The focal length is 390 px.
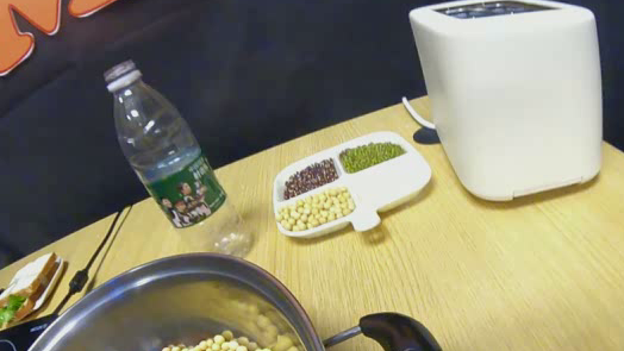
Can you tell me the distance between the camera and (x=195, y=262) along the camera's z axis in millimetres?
226

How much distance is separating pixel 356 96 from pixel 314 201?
1.104ft

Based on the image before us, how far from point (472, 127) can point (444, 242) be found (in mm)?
101

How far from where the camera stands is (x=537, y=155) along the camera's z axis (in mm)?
244

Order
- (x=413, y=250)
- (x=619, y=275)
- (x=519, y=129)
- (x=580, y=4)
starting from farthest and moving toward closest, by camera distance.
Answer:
(x=580, y=4), (x=413, y=250), (x=519, y=129), (x=619, y=275)

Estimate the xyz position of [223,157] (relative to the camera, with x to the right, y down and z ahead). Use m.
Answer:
(-0.157, -0.037, 0.659)

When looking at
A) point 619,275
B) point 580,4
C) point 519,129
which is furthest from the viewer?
point 580,4

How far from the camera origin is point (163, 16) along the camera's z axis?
0.534 meters

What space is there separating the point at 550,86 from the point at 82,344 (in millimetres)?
403

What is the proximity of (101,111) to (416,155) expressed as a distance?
0.533 m

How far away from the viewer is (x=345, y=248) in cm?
31.2

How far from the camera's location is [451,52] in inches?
8.99

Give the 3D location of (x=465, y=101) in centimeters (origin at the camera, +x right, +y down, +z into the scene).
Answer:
(10.3, -6.0, 24.4)

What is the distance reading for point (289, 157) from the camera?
0.518 metres

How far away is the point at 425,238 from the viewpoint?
0.938 feet

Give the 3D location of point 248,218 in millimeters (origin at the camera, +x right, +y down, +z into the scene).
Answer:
(-72, 53, 418)

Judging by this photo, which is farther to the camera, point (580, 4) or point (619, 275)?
point (580, 4)

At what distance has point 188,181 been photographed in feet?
1.018

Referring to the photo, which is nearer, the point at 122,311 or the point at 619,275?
the point at 619,275

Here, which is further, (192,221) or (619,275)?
(192,221)

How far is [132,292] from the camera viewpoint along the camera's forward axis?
243 mm

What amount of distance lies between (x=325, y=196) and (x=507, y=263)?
0.598 ft

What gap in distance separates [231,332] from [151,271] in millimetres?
72
